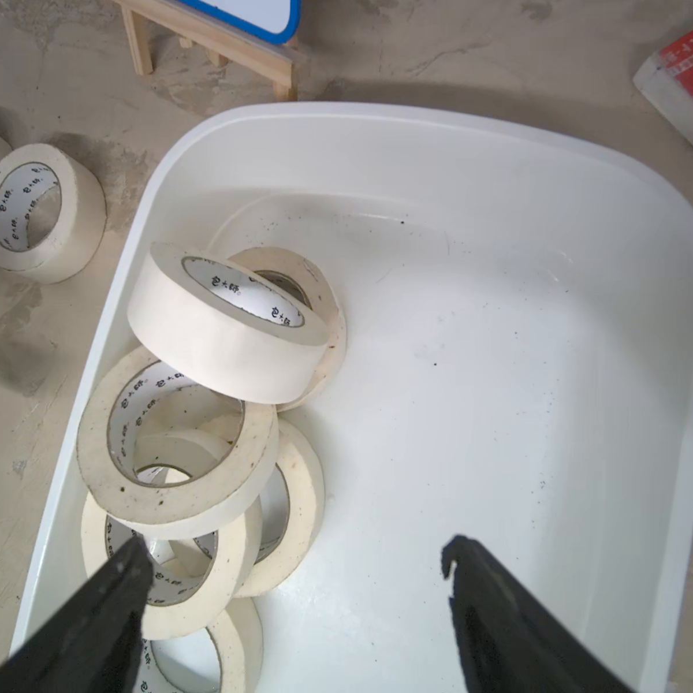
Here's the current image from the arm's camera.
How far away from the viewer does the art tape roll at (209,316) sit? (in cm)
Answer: Close to 18.7 cm.
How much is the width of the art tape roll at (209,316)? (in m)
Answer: Best guess: 0.104 m.
